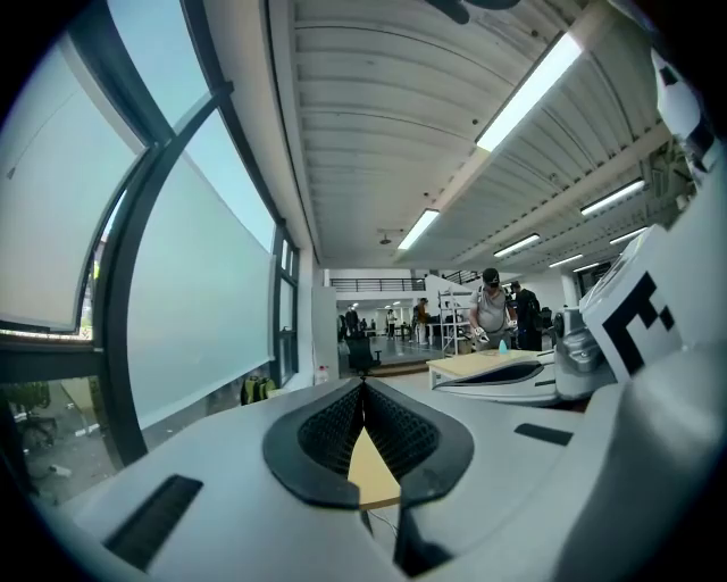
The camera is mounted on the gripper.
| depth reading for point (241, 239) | 4.0 ft. |
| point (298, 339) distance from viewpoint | 8.8 ft. |
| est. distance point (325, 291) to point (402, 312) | 10.0 ft. |
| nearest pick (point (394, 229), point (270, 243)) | Point (270, 243). |
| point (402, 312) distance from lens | 17.1 ft. |
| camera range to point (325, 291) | 9.5 ft. |
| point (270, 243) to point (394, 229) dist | 6.9 ft. |
